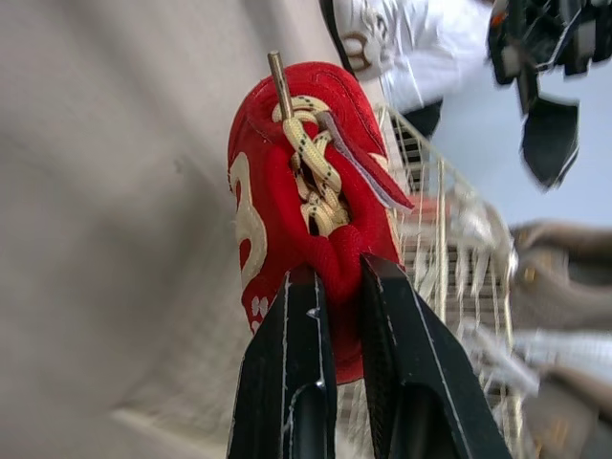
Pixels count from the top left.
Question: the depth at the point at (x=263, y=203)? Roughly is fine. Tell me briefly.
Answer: 109 millimeters from the camera.

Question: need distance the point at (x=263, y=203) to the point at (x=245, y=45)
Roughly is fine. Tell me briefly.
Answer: roughly 251 millimeters

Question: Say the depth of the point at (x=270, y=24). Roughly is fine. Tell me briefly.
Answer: 349 millimeters, roughly.

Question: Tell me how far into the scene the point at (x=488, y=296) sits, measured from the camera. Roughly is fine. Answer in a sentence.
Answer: I'd say 294 millimeters.

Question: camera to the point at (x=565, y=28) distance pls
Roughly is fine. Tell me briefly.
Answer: 205 millimeters or so.

